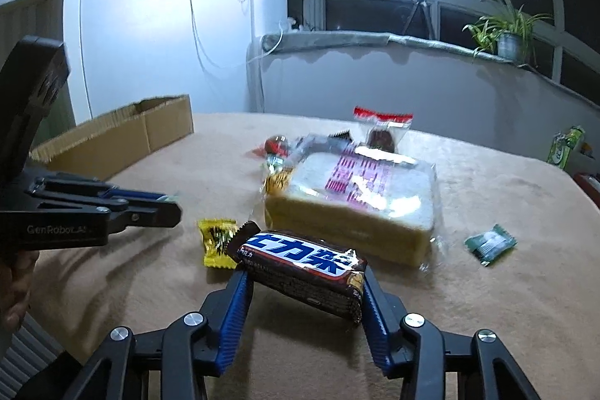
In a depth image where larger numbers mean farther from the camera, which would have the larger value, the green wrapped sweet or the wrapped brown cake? the wrapped brown cake
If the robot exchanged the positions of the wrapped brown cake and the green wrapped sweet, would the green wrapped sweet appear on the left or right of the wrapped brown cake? left
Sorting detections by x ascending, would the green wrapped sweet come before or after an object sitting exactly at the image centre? after
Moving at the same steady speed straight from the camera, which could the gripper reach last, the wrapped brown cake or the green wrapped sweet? the wrapped brown cake
